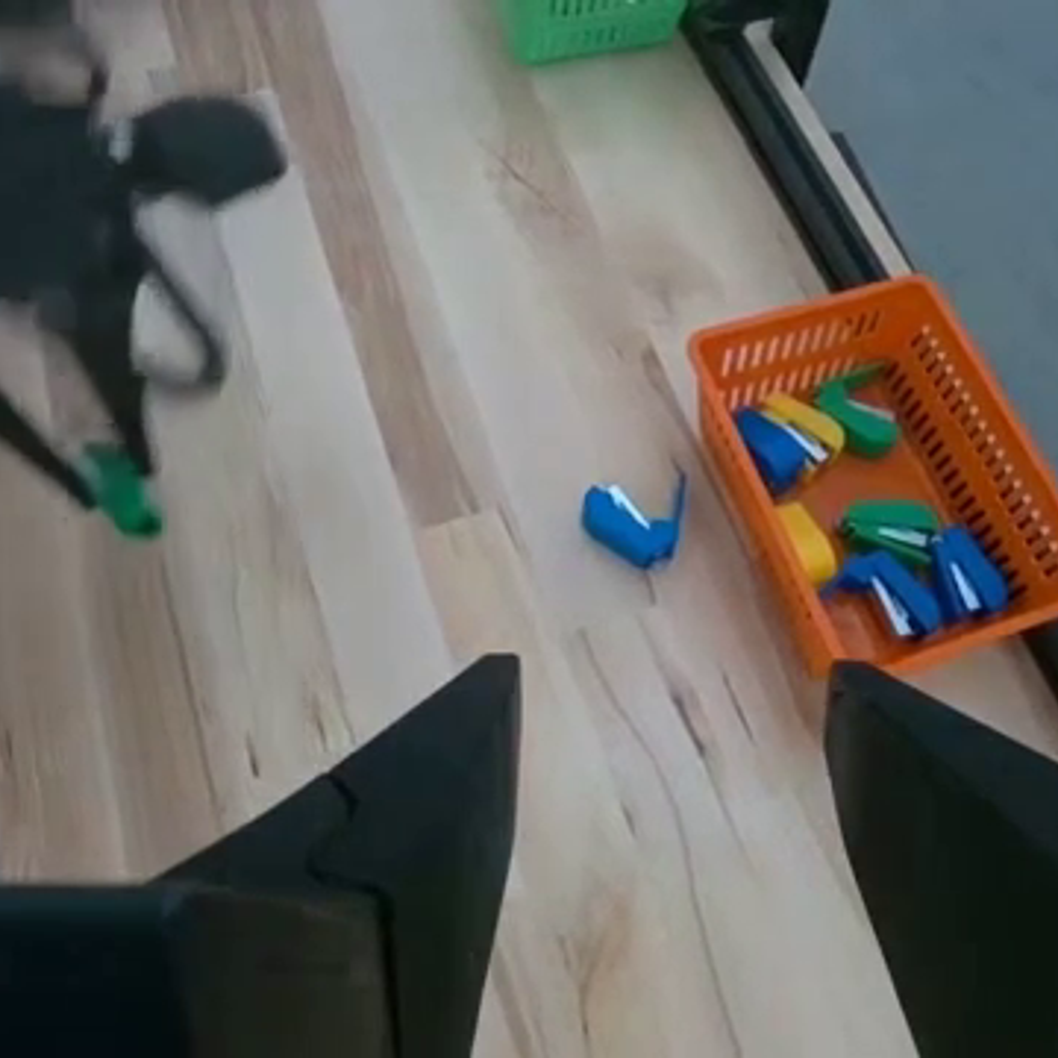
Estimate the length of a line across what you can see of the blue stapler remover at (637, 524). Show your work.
True size ≈ 4.0 cm
Endpoints: (587, 530), (683, 519)
Size in the image = √((683 - 587)² + (530 - 519)²) = 97 px
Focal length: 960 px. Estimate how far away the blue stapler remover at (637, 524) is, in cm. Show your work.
Distance from the camera = focal length × true size / size in the image = 960 × 4.0 / 97 = 39.6 cm
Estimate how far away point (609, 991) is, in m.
0.33
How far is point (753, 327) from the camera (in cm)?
38.3
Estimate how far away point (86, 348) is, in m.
0.29
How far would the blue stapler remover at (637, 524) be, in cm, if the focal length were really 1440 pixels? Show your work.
Distance from the camera = focal length × true size / size in the image = 1440 × 4.0 / 97 = 59.4 cm
